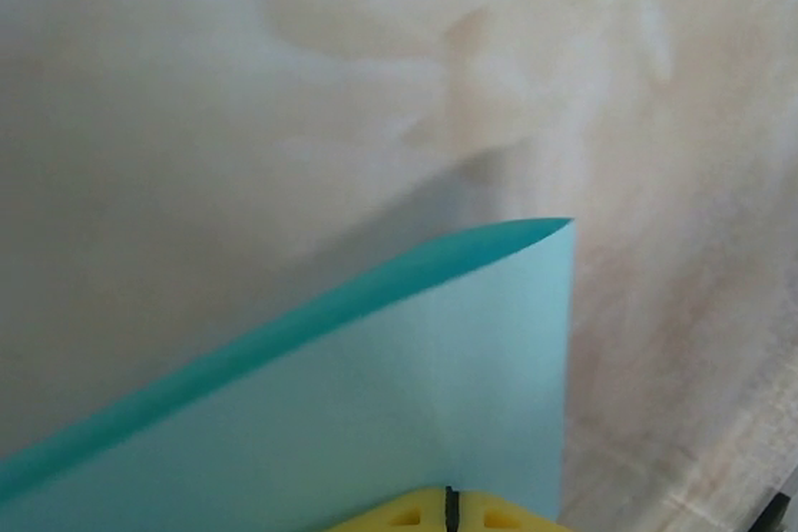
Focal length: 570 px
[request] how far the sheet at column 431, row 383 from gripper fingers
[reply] about 2.7 cm
